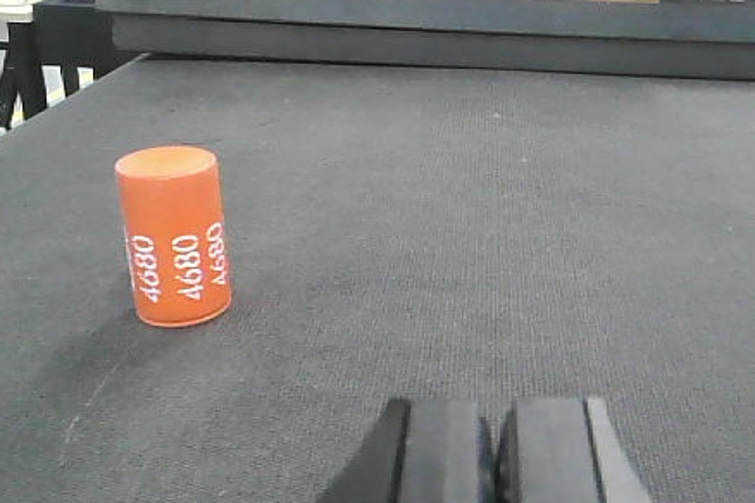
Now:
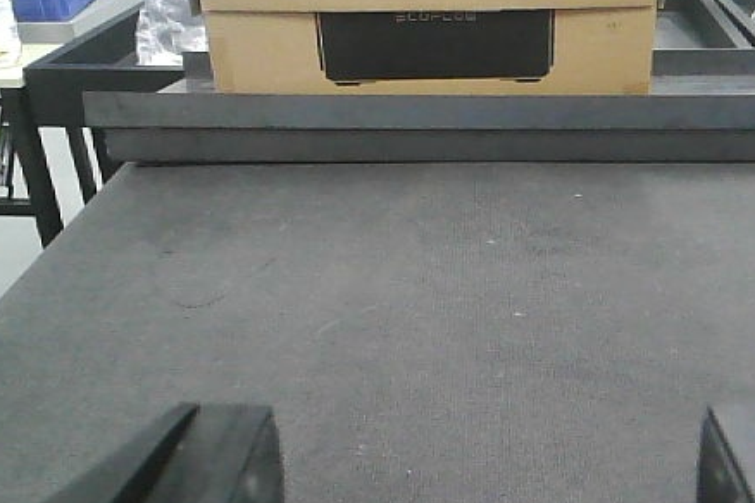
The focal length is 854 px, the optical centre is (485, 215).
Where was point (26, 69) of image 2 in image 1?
[36, 5]
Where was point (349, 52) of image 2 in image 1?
out of view
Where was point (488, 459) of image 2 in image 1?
[492, 246]
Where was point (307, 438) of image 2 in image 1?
[307, 226]
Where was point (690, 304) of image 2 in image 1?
[698, 162]
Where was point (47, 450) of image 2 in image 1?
[37, 223]
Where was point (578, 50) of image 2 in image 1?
out of view
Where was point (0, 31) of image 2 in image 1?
out of view
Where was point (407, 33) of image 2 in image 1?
out of view
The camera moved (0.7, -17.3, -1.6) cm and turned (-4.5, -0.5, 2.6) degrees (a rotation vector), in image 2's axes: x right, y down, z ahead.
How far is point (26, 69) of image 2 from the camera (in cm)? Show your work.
In image 1: (36, 5)
Lens distortion: small
Without the rotation = (36, 5) rotated by (4.5, 0.5, -2.6) degrees = (25, -45)
Parallax in y = -45 - 69 = -114 px
Pixels from centre = -45 - 215 = -260 px
Depth = (focal length × move down - pixels from centre × move ahead) / parallax = (854 × (-17.3) - (-260) × (-1.6)) / (-114) = (-14774.2 - 416) / (-114) = -15190.2 / (-114) = 133.2 cm
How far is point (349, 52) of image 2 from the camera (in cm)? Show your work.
In image 1: out of view, so can't triangulate
Depth by eye ≈ 89.3 cm
